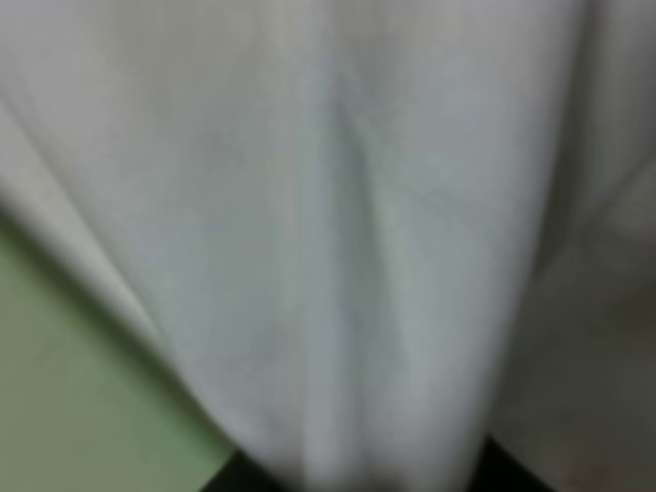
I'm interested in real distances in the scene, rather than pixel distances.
Q: How far are the point at (200, 440) and the point at (631, 461) from each other?
A: 5.2 inches
Q: What is the distance between the point at (632, 327) and the point at (96, 319), measured point to point?
A: 6.4 inches
Q: Quick one: depth of the point at (27, 74)?
A: 7.7 inches
Q: Please report the distance between the lens and the point at (631, 461).
A: 7.4 inches
